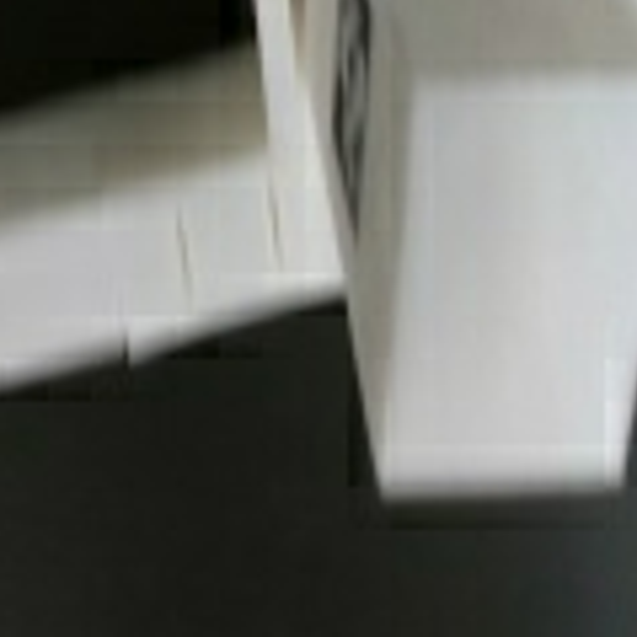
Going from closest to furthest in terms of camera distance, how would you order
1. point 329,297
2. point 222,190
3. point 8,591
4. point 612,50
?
point 612,50 < point 222,190 < point 329,297 < point 8,591

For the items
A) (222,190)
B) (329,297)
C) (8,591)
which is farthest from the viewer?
(8,591)

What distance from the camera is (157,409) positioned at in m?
0.23

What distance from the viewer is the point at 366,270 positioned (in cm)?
10.6

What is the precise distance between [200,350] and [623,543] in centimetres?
12.6

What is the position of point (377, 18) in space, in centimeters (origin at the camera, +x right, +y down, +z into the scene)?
(0.7, -2.0, 10.1)

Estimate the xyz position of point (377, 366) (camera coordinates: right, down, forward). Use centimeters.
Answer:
(0.7, 0.3, 10.2)

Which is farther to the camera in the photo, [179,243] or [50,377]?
[50,377]

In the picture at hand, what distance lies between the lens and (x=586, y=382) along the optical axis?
0.333 feet

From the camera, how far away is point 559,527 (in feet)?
0.83

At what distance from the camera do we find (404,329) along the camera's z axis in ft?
0.32

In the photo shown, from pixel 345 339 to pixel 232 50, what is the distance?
56mm

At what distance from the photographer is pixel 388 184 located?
96mm

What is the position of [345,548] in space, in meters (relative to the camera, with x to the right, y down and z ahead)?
(0.007, 0.037, 0.250)

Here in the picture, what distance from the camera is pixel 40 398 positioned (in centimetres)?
22.5

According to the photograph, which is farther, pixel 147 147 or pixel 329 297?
pixel 329 297

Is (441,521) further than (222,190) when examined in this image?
Yes

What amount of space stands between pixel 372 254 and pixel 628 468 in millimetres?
166

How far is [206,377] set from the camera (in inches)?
8.90

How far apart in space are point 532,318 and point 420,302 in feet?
0.04

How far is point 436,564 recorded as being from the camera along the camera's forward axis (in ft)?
0.83

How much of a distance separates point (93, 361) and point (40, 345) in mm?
40
